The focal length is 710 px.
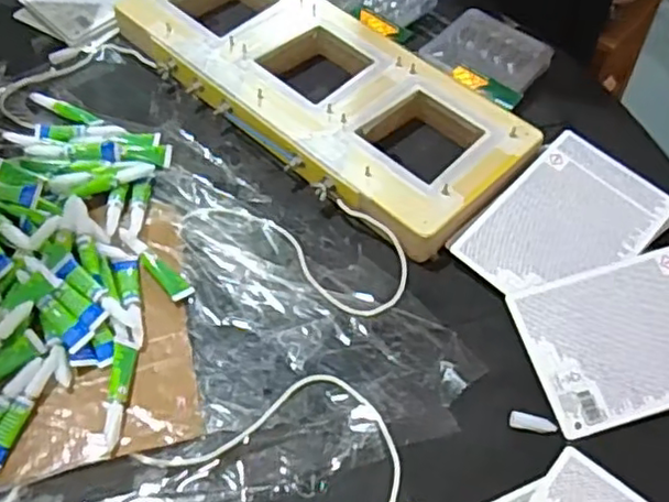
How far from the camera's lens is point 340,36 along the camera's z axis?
0.72 metres

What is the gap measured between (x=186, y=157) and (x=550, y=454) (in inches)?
15.46

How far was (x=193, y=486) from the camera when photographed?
1.588 ft

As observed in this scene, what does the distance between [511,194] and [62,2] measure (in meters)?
0.53

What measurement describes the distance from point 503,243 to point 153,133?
334mm

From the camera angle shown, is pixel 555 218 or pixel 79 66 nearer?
pixel 555 218

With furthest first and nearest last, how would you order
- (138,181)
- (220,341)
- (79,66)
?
(79,66) > (138,181) > (220,341)

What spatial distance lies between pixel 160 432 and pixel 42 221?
0.20 metres

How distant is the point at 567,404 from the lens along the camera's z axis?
1.700 feet

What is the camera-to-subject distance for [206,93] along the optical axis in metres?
0.67

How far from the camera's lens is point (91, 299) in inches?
21.03

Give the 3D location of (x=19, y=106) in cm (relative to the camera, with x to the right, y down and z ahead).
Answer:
(-30.5, -14.0, 68.3)

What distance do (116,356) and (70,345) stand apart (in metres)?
0.03

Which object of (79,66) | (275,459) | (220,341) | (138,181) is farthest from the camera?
(79,66)

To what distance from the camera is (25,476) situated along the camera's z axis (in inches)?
18.97

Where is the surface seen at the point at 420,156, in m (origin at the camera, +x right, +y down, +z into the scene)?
(0.081, -0.089, 0.667)

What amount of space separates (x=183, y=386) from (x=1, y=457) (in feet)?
0.41

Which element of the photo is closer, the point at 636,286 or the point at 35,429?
the point at 35,429

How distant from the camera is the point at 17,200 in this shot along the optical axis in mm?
579

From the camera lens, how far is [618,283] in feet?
1.83

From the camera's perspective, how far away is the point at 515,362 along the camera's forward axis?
0.54m

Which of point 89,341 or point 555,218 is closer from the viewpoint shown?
point 89,341

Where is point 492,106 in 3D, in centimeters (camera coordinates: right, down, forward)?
(14.5, -13.3, 64.7)
